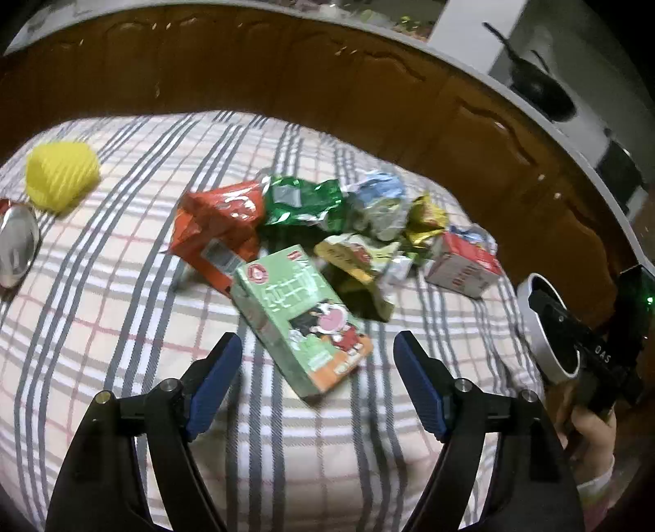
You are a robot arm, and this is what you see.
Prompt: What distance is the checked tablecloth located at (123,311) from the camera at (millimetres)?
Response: Roughly 131 mm

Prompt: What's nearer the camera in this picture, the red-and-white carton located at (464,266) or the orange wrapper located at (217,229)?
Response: The orange wrapper

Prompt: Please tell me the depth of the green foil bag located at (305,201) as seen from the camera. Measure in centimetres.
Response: Roughly 20.4 cm

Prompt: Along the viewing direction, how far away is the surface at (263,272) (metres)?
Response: Roughly 0.146 m

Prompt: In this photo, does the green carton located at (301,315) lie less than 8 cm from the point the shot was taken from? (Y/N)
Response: N

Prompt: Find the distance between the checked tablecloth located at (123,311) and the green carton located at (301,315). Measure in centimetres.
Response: Roughly 12.0 cm

